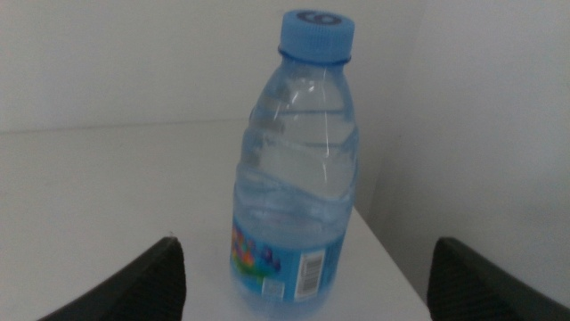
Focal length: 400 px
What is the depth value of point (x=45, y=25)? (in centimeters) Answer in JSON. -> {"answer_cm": 34}
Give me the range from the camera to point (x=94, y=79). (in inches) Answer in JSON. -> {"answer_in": 15}
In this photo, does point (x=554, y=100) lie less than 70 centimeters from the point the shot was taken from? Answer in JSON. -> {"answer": true}
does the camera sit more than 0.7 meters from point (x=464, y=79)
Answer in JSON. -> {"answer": false}
